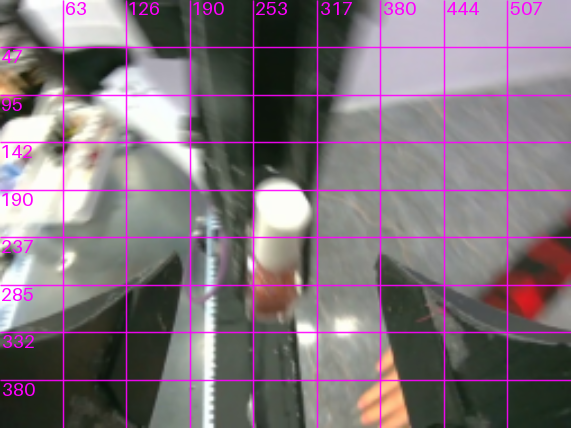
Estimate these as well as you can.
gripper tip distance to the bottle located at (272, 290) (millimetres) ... 20
